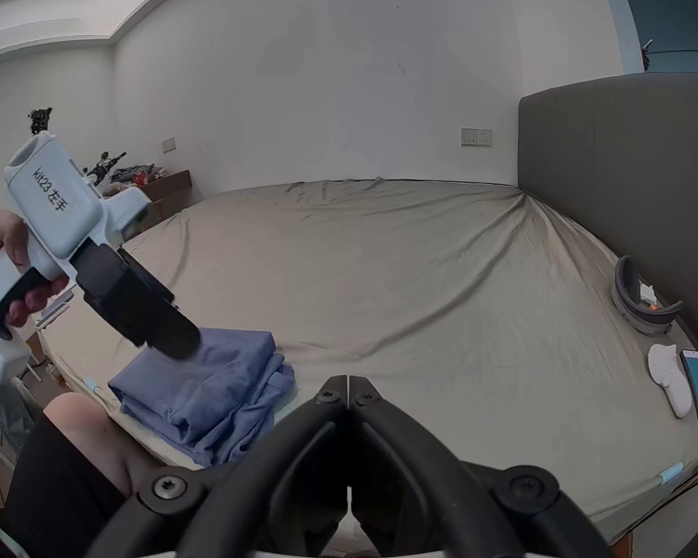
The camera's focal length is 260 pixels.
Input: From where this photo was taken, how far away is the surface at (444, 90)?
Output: 41.9 in.
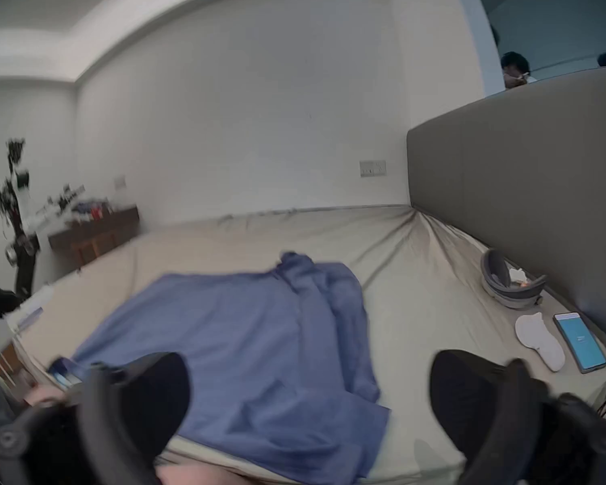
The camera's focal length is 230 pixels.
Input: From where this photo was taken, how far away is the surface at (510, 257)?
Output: 18.6 in.
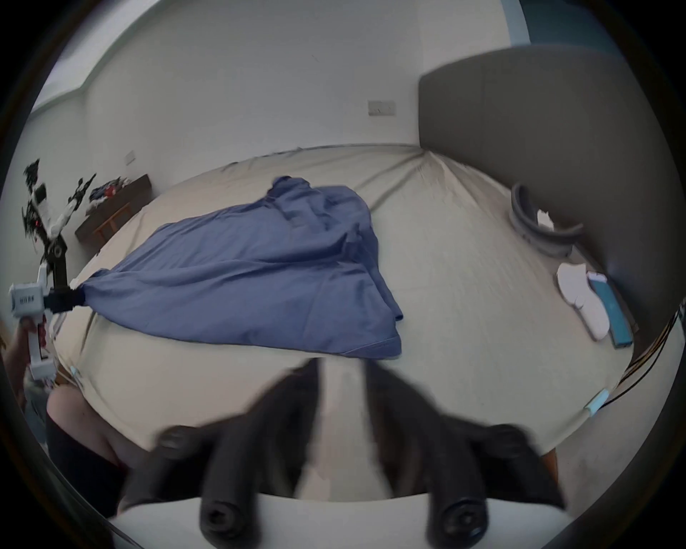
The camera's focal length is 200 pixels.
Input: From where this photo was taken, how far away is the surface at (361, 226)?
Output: 11.5 in.
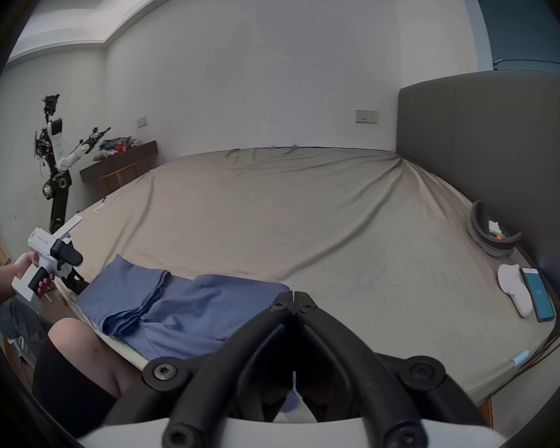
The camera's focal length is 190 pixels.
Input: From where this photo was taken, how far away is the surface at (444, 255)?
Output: 11.4 in.
